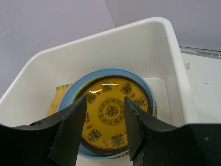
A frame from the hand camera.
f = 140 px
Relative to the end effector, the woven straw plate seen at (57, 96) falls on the left.
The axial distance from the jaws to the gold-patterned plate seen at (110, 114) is 4 cm.
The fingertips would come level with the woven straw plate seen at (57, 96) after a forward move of 13 cm.
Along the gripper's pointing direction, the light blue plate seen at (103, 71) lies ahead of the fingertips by 13 cm.
